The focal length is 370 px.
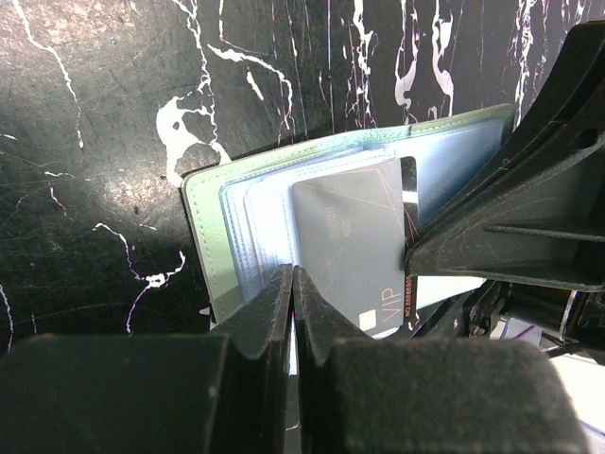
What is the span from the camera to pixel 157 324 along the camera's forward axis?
0.13 metres

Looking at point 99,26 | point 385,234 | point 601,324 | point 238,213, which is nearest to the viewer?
point 99,26

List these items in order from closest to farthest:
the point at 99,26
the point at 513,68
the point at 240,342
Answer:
the point at 240,342, the point at 99,26, the point at 513,68

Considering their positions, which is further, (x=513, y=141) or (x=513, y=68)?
(x=513, y=68)

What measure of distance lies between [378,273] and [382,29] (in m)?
0.12

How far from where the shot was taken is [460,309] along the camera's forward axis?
34.3cm

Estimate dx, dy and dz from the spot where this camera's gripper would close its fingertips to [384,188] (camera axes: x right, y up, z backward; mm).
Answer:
(38, 35, 0)

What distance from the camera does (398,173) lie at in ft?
0.49

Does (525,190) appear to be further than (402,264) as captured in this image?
No

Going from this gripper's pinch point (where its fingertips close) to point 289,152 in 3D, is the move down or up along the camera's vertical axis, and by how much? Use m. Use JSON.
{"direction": "up", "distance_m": 0.048}

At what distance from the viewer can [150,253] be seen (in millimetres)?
123

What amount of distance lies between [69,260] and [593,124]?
18.0 cm

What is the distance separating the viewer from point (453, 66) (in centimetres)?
22.9

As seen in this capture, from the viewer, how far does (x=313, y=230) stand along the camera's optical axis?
14.6cm

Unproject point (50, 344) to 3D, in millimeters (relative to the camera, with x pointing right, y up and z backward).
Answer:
(-22, -10, -33)

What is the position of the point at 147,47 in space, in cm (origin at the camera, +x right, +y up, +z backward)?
(-4.3, 5.4, -10.8)

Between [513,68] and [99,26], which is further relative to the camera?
[513,68]

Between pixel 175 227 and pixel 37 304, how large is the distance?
0.148ft

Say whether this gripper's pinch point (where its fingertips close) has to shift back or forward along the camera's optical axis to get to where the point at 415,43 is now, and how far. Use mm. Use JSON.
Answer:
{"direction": "forward", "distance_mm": 47}

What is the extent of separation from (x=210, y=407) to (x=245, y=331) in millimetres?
51

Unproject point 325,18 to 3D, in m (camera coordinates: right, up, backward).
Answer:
(0.012, 0.087, -0.151)

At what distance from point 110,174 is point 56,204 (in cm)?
1.7

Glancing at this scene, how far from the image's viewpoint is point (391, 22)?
179 mm

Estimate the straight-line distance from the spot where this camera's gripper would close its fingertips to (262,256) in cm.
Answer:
1.5

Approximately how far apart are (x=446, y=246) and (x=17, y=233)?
0.15 meters

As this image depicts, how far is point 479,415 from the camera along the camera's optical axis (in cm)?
3.0

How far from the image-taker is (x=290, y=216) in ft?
0.47
